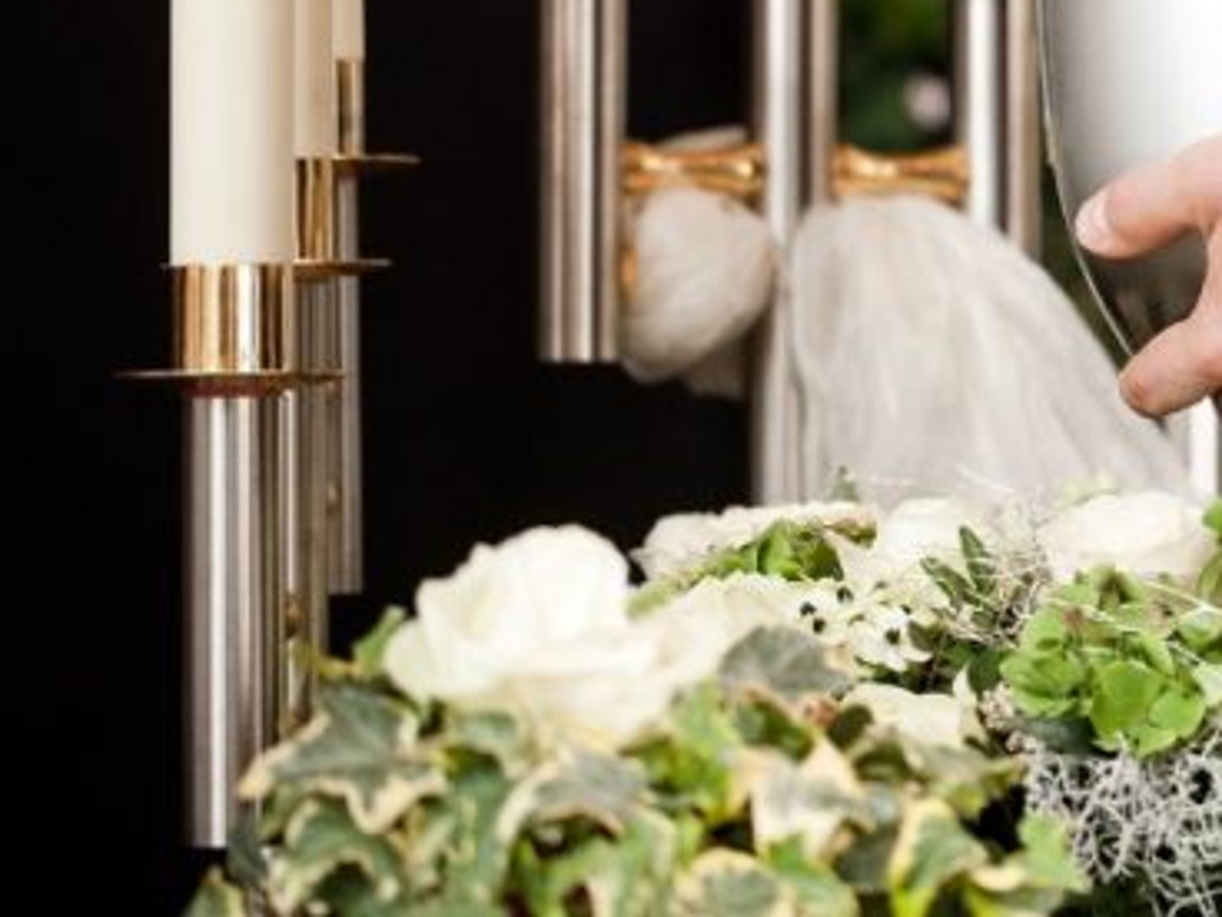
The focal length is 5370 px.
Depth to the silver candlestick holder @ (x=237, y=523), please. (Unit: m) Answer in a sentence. The estimated depth of the silver candlestick holder @ (x=237, y=523) from the camera is 1.994 meters.
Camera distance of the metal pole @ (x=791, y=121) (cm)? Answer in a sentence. The metal pole @ (x=791, y=121) has a depth from the camera of 244.7 centimeters.
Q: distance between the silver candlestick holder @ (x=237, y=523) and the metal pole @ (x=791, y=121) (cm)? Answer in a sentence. The vector from the silver candlestick holder @ (x=237, y=523) to the metal pole @ (x=791, y=121) has a length of 50.4 centimeters.
